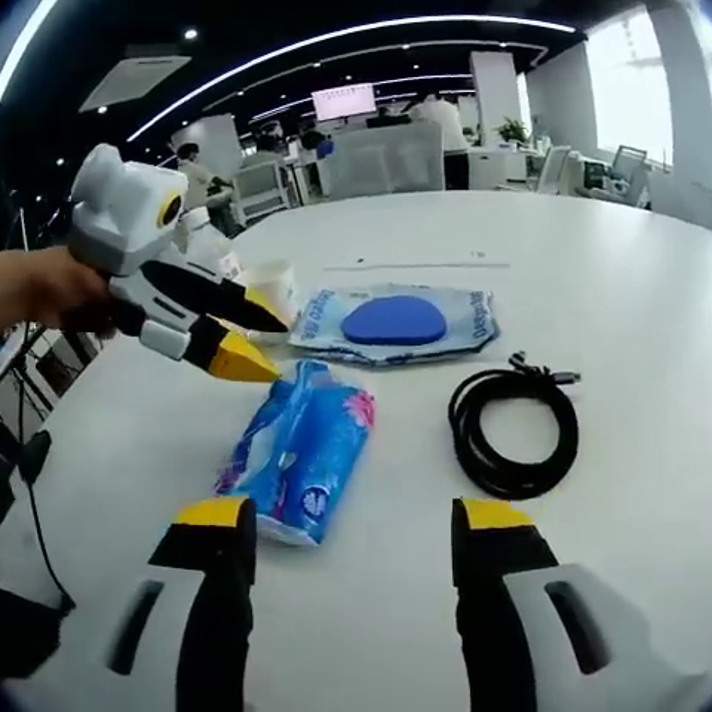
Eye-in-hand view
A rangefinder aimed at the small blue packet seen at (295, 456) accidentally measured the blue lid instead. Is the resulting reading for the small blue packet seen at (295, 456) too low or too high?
Too high.
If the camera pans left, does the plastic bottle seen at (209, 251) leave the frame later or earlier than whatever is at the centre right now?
Later.
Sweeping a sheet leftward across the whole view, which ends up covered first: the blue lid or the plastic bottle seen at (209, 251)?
The blue lid.
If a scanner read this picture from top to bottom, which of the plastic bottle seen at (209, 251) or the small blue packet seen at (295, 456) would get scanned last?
The small blue packet.
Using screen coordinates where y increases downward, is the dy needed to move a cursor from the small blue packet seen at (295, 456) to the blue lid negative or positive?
Negative.
